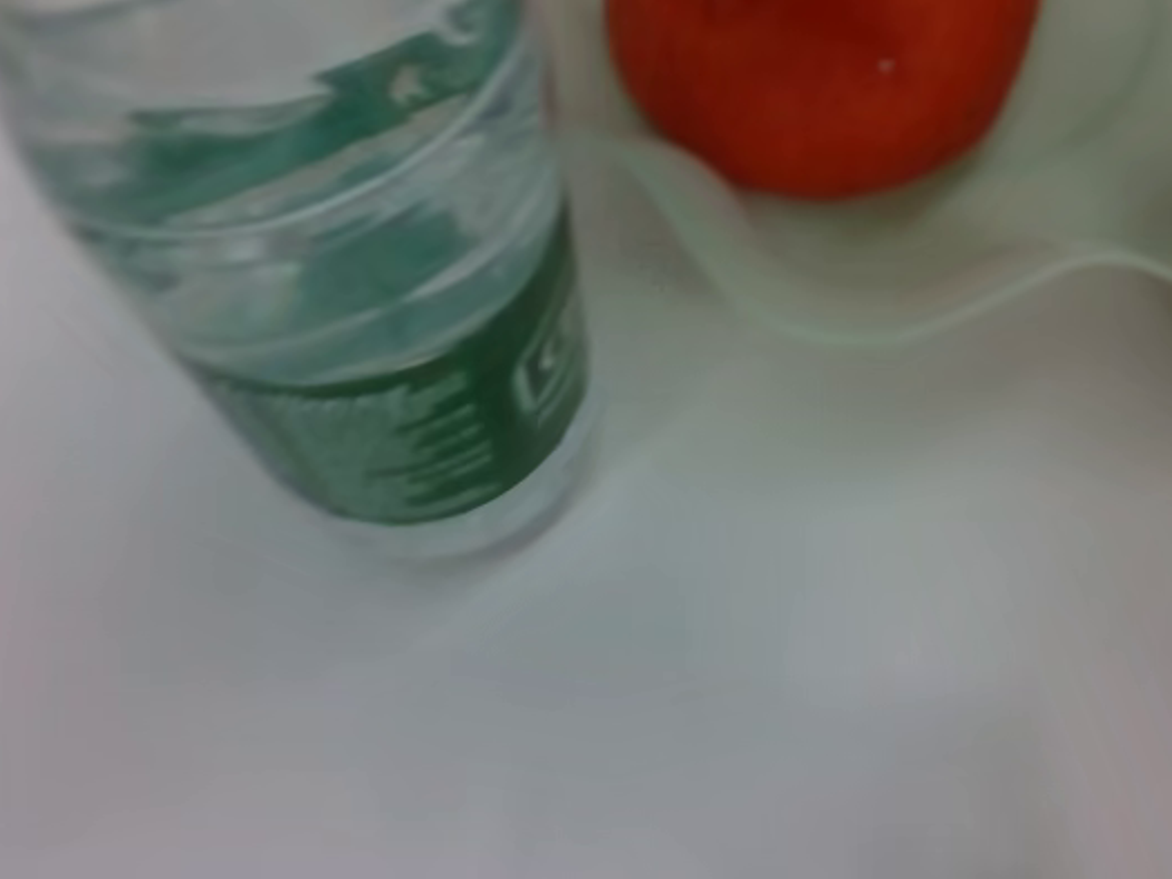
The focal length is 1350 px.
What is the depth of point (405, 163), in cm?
14.0
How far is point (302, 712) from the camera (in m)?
0.226
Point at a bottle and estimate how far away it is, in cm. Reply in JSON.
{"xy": [264, 63], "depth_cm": 12.6}
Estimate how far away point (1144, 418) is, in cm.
24.3
